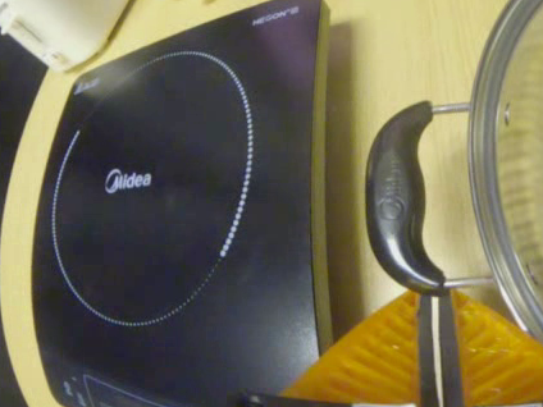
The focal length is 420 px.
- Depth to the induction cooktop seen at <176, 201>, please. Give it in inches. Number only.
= 9.3
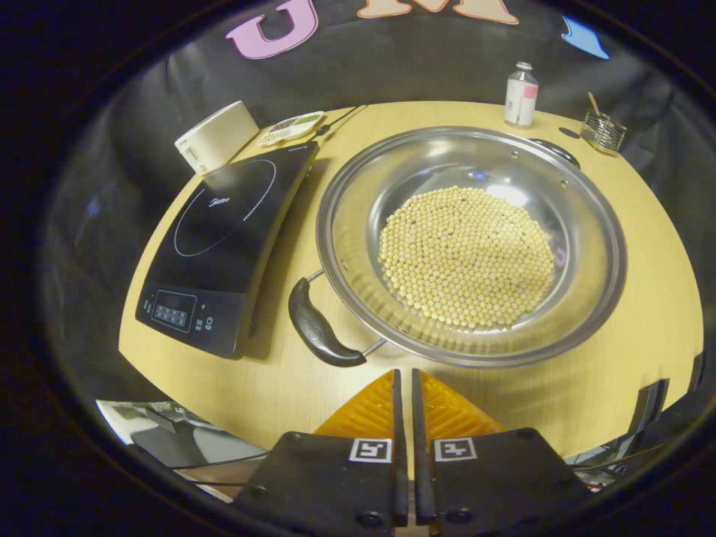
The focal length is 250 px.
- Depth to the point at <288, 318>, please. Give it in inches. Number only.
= 10.0
